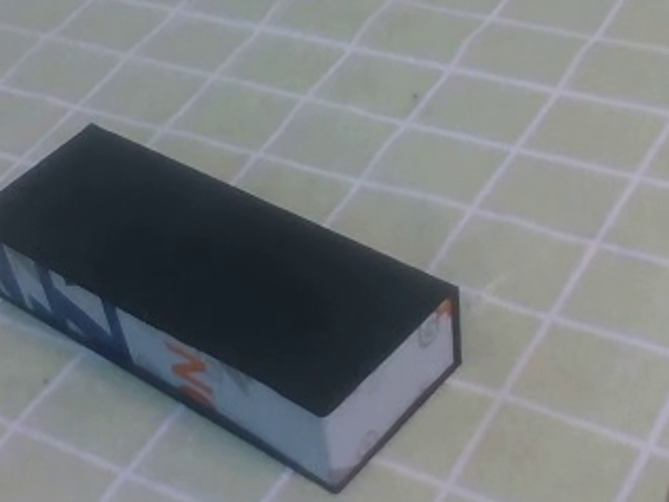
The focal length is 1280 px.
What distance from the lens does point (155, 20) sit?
0.60 meters

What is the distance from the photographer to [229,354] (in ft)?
1.28

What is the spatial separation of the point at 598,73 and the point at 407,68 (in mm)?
78

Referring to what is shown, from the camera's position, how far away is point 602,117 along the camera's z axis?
1.672ft

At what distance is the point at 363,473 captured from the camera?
39.6 centimetres

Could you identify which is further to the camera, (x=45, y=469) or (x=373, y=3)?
(x=373, y=3)

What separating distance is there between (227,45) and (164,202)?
151 millimetres

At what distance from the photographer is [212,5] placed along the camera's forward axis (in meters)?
0.60

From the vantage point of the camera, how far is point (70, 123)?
551 mm

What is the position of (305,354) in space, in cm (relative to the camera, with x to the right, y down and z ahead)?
(-0.9, 3.1, 38.7)

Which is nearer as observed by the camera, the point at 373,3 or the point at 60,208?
the point at 60,208

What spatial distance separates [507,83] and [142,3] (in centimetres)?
18.6

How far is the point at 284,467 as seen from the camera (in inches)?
15.79

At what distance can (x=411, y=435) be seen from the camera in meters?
0.41

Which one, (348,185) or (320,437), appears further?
(348,185)

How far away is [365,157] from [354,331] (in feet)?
0.44

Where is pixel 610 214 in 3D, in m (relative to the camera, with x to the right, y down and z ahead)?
(0.099, -0.013, 0.469)

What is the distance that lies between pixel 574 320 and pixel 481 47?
0.16 metres

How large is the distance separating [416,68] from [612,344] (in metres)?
0.17

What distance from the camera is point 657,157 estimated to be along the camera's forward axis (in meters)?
0.49

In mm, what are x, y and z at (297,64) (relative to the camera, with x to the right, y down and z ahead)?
(-16, -80, 562)
